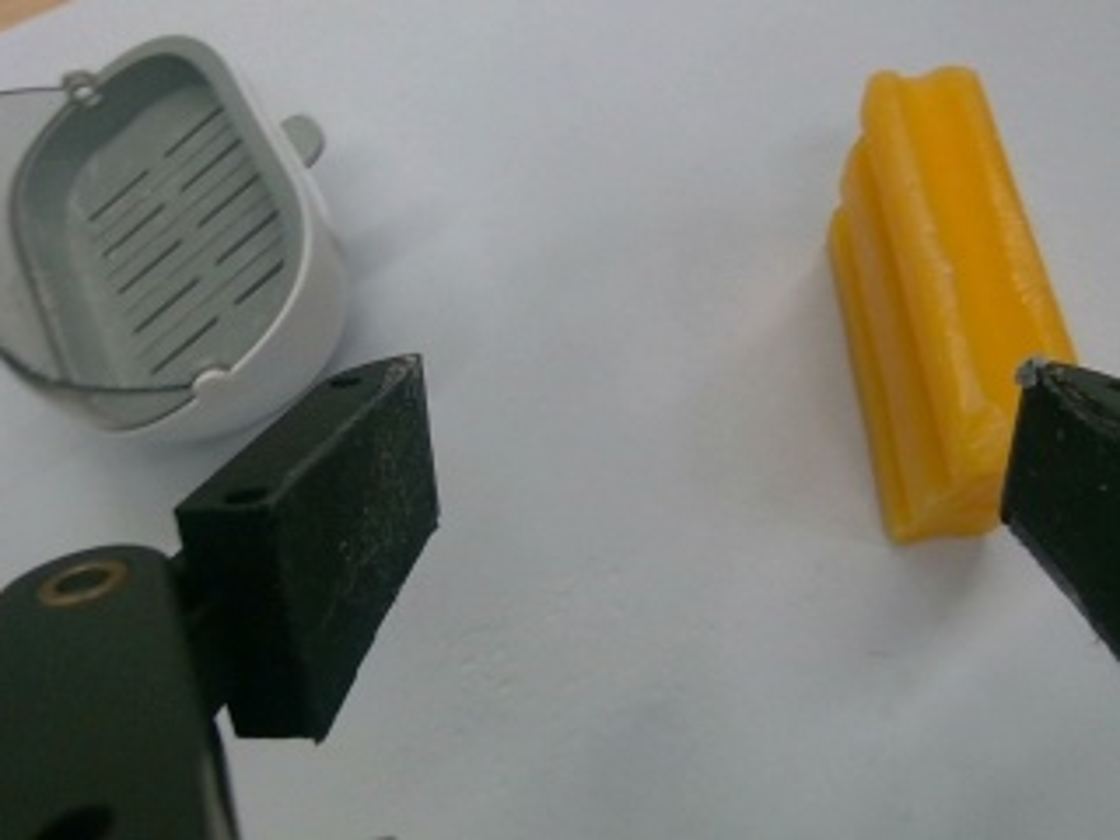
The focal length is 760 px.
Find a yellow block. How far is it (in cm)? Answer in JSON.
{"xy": [953, 316], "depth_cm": 16.3}
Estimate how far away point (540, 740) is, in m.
0.196
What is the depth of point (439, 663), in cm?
20.5
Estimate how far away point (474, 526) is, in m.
0.220
